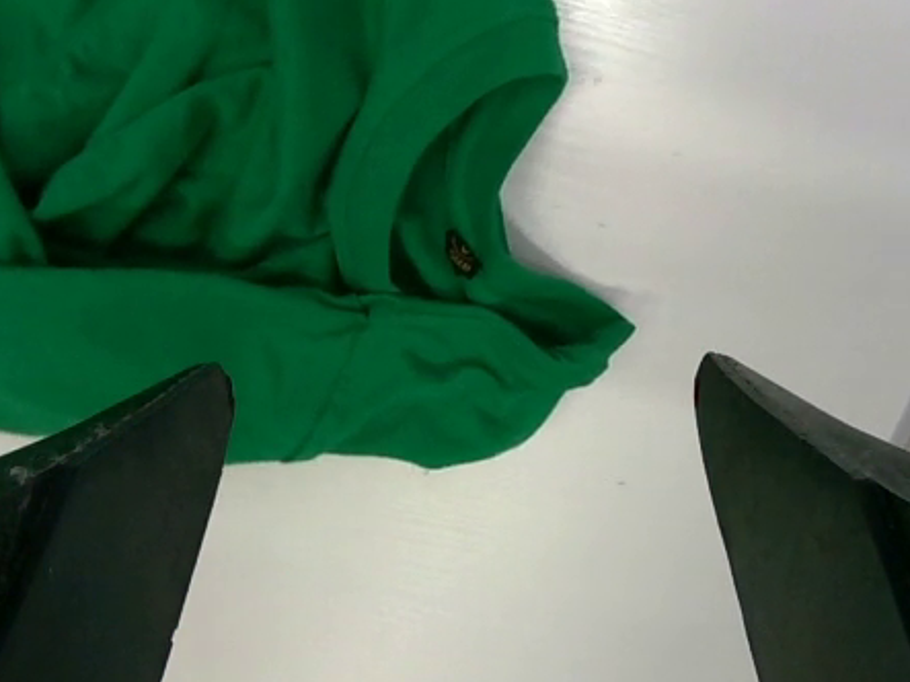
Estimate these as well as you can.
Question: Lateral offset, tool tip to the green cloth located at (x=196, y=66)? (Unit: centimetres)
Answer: Left: 9.4 cm.

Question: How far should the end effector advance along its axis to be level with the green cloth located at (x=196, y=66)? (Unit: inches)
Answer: 5.8 in.

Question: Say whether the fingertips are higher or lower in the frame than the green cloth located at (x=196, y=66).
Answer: Lower.

